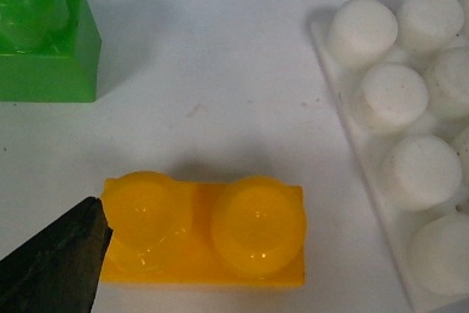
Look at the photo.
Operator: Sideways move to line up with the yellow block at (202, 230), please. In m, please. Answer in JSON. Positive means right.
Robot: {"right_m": -0.025}
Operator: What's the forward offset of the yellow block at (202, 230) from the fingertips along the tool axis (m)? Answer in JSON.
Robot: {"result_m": 0.027}
